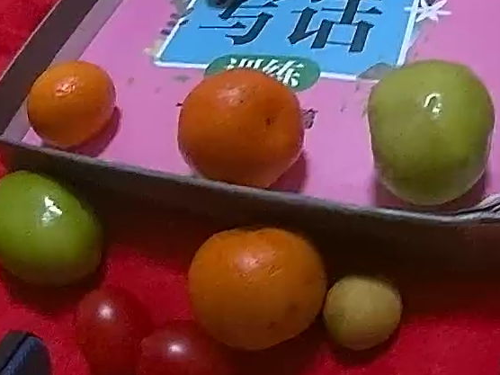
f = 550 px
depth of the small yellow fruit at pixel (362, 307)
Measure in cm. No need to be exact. 15 centimetres
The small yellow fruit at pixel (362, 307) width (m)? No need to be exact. 0.02 metres
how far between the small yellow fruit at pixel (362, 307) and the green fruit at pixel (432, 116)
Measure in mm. 57 millimetres
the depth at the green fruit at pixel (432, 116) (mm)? 148 millimetres
